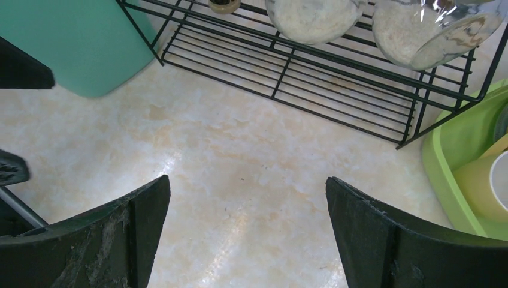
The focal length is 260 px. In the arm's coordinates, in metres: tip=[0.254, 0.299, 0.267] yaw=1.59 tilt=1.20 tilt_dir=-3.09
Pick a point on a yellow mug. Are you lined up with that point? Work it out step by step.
Yellow mug: at (482, 175)
Going straight down, the gripper lands at: (263, 213)
Gap right in the image ≈ 0.250 m
Gap up in the image ≈ 0.033 m
Image right, in the arm's axes = (cos(yaw), sin(yaw)) = (cos(1.59), sin(1.59)) = (-0.019, 1.000)
Image up, in the arm's axes = (-sin(yaw), cos(yaw)) = (-1.000, -0.019)
Move = gap right × image right + gap up × image up = 0.250 × (-0.019, 1.000) + 0.033 × (-1.000, -0.019) = (-0.038, 0.249) m
Target = tip + move = (0.254, 0.299) + (-0.038, 0.249) = (0.216, 0.548) m
Length of the move = √((-0.038)² + 0.249²) = 0.252 m
Lined up (within 0.02 m)? 0.252 ≥ 0.02, so no
